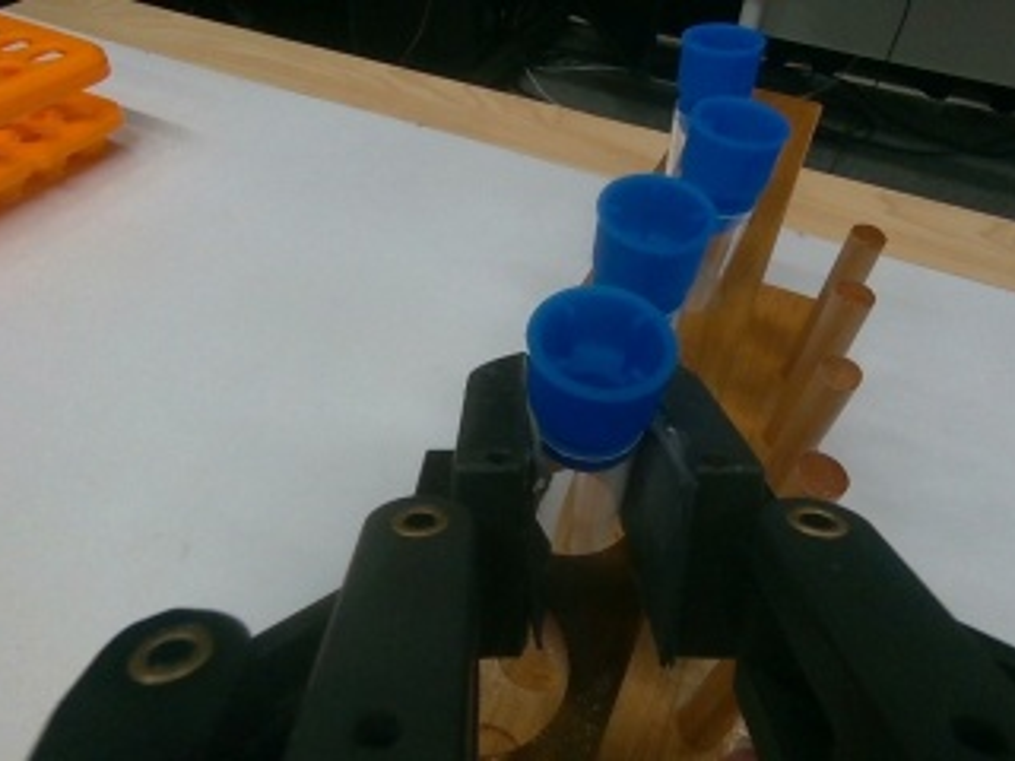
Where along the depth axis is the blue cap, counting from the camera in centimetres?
8 cm
